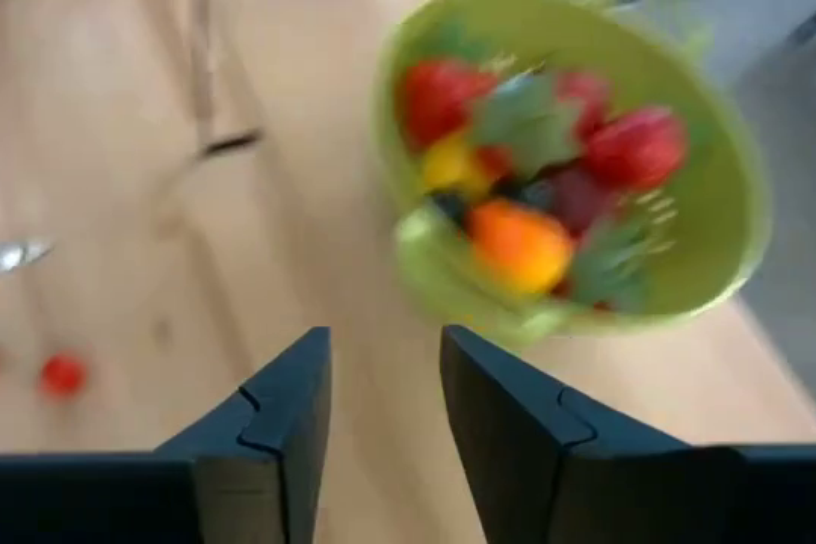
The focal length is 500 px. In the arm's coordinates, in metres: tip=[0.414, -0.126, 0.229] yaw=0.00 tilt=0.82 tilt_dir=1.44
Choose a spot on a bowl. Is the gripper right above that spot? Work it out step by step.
Bowl: at (579, 166)
Where the gripper would land: (315, 459)
Offset right in the image ≈ 0.082 m
Offset up in the image ≈ 0.087 m
Image right, in the arm's axes = (cos(yaw), sin(yaw)) = (cos(0.00), sin(0.00)) = (1.000, 0.000)
Image up, in the arm's axes = (-sin(yaw), cos(yaw)) = (0.000, 1.000)
Move = offset right * image right + offset up * image up = 0.082 * (1.000, 0.000) + 0.087 * (0.000, 1.000) = (0.082, 0.087) m
New position = tip + move = (0.414, -0.126) + (0.082, 0.087) = (0.496, -0.039) m
Distance to move = sqrt(0.082^2 + 0.087^2) = 0.120 m
Lined up (within 0.02 m)? 0.120 >= 0.02, so no
